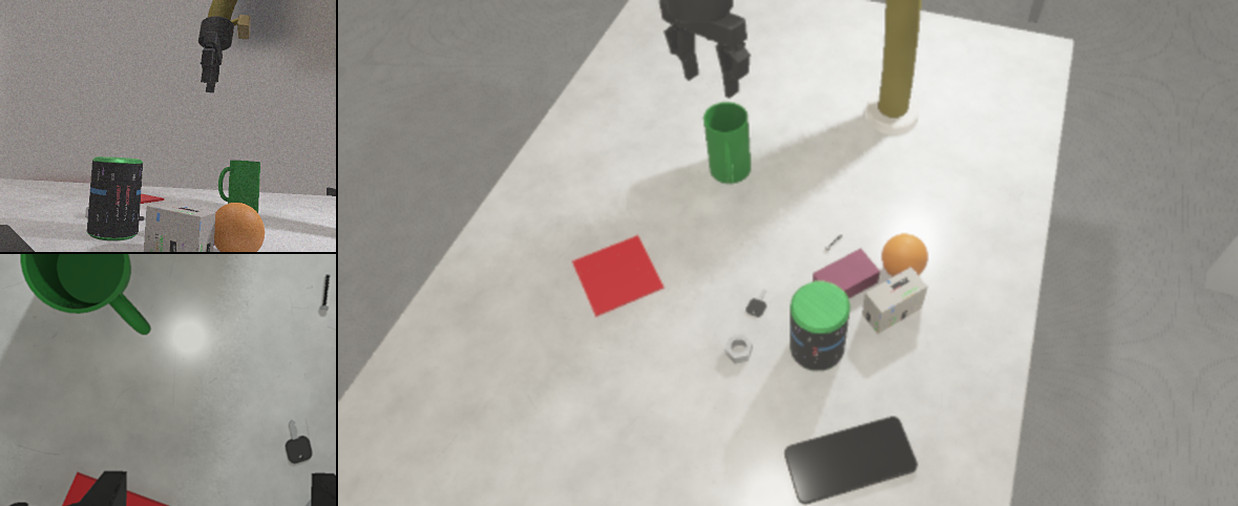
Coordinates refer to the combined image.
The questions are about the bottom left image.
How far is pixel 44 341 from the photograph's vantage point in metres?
0.387

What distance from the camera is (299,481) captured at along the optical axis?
435mm

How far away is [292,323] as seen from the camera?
399 millimetres

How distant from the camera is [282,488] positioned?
0.435m

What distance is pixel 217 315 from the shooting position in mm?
393

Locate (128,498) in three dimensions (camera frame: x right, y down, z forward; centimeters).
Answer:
(-3.6, 11.1, 41.8)

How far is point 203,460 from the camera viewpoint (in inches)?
16.62

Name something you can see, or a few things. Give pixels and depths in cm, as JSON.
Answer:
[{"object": "mug", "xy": [79, 264], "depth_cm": 37.0}, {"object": "bolt", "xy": [325, 293], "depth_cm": 39.0}, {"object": "key", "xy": [297, 446], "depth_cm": 42.3}]

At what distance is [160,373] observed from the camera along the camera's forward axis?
1.314 feet

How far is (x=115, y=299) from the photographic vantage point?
0.951 feet

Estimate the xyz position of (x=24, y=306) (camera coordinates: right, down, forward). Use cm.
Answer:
(-12.6, -6.5, 37.9)
